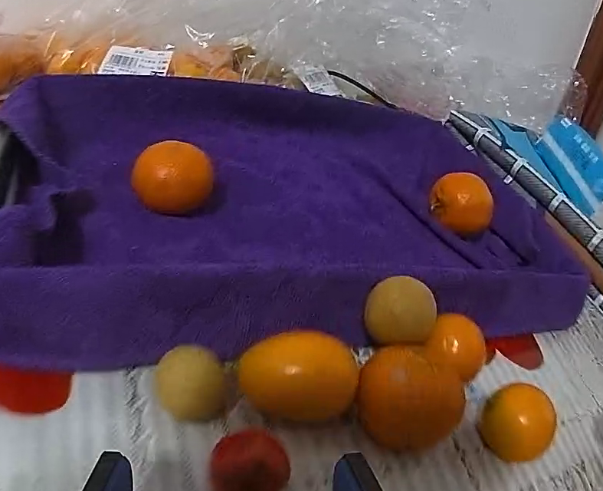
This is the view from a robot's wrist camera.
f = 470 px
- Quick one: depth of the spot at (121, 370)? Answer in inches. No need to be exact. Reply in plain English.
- The scene depth at the spot at (121, 370) is 6 in.
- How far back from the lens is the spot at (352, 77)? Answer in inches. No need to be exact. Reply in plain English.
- From where the picture was taken, the spot at (352, 77) is about 17 in away.
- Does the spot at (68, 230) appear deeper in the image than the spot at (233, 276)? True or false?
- True
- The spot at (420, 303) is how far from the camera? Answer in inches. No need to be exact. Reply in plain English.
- The camera sees the spot at (420, 303) at a depth of 7 in.
